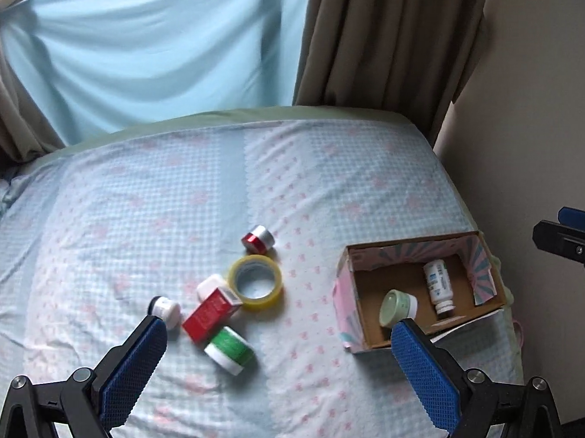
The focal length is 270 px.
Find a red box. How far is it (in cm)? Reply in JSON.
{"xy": [221, 303], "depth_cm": 44.2}
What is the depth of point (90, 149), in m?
0.723
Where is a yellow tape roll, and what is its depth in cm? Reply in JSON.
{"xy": [254, 276], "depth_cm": 53.6}
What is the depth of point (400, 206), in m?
0.626
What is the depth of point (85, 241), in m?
0.577
